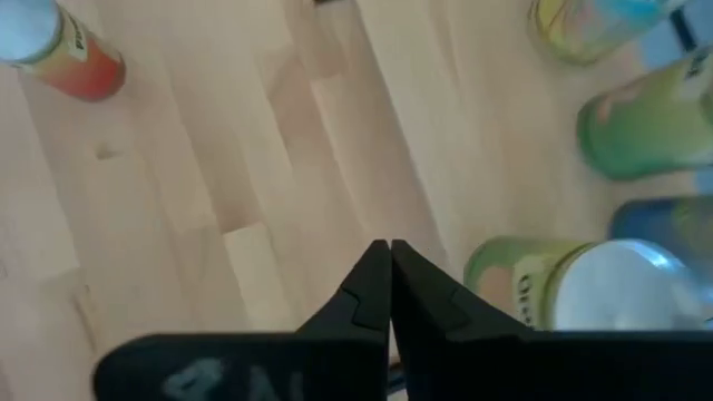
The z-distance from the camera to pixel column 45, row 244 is 36.5 centimetres.
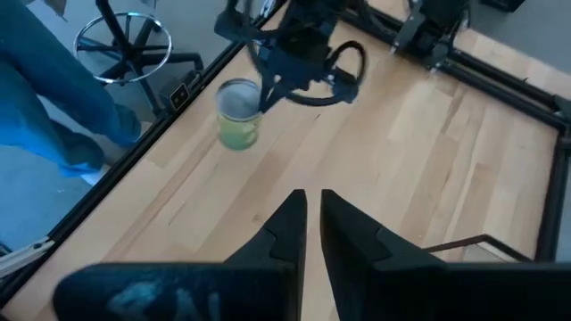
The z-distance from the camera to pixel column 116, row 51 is 142.8 centimetres.
